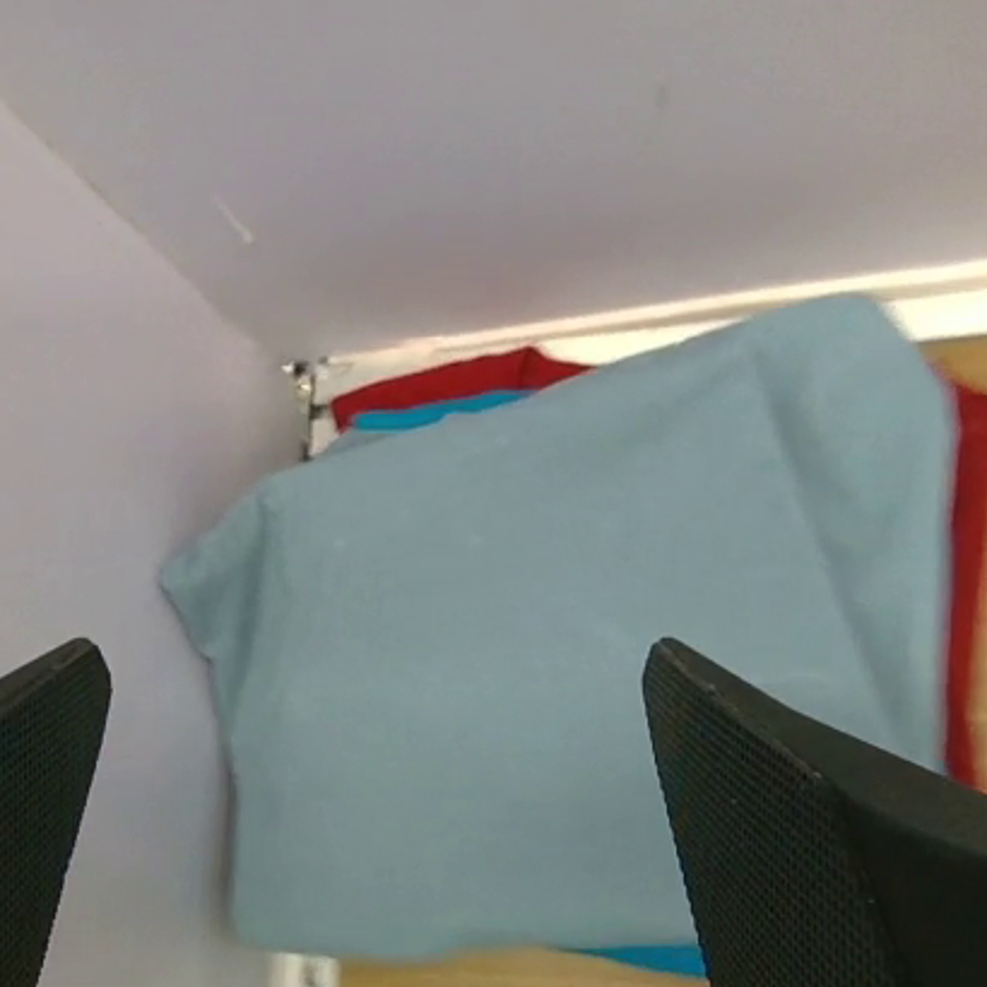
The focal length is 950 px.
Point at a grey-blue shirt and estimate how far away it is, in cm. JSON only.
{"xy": [574, 675], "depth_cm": 35.0}
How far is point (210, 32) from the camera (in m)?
0.280
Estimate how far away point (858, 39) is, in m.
0.275
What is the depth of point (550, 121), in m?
0.314
